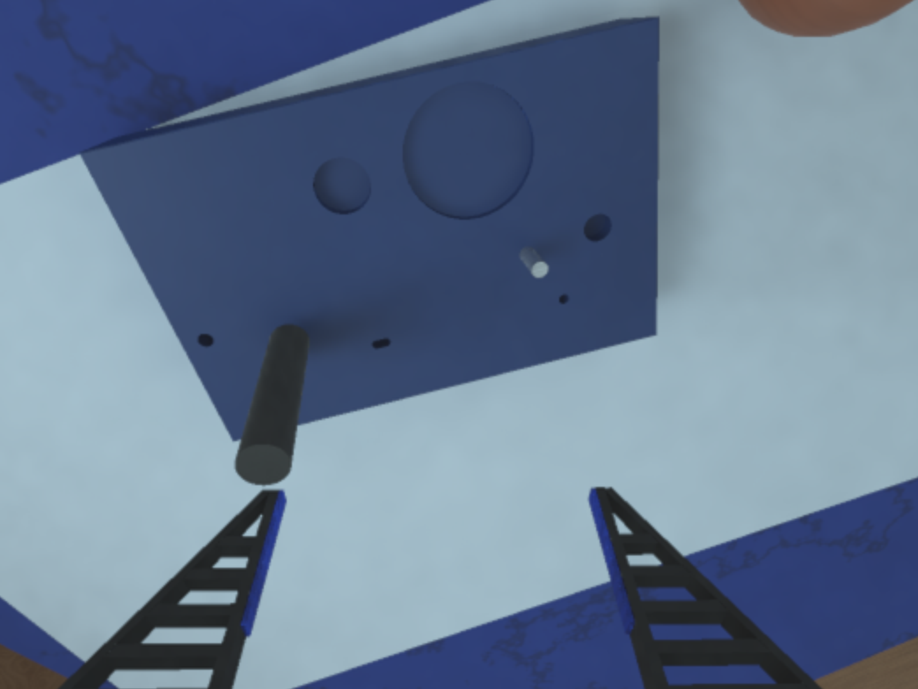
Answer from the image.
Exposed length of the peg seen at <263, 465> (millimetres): 70
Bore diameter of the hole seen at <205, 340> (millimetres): 6
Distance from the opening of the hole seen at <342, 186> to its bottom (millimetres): 5
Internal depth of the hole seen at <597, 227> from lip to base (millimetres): 6
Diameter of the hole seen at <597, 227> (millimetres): 11
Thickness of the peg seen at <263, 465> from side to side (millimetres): 16
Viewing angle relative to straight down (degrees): 33
